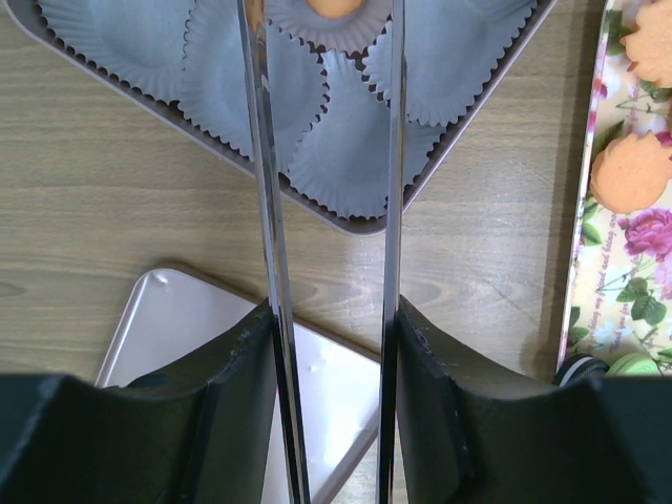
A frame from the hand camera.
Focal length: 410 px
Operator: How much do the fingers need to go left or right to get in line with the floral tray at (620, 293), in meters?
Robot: 0.174 meters right
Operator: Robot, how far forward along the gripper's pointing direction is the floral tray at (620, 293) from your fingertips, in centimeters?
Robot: 5.8 centimeters
